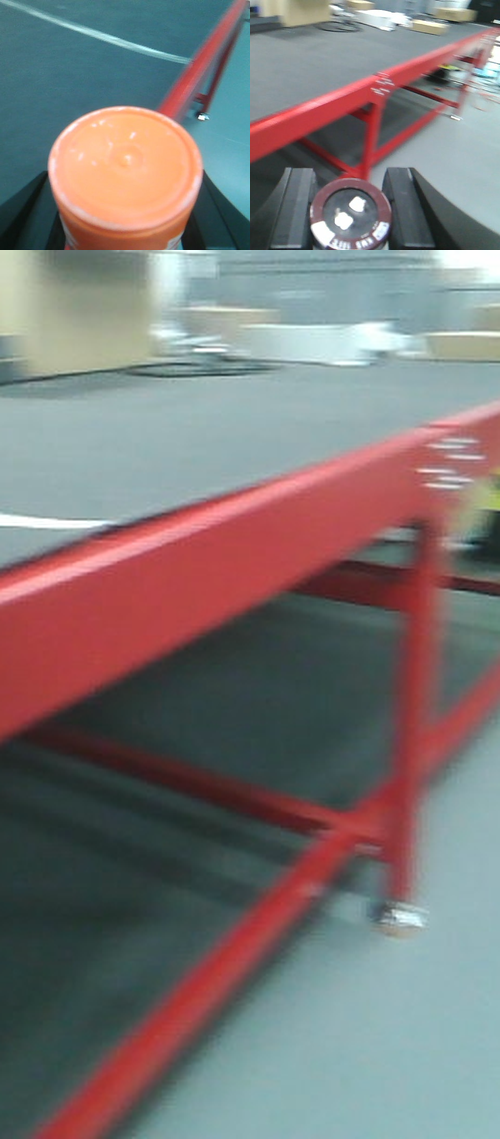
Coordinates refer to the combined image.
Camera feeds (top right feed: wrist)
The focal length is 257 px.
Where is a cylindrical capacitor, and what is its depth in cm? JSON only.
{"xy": [350, 213], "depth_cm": 9.3}
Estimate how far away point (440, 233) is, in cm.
7.6
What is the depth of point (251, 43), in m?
1.103
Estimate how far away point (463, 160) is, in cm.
237.6
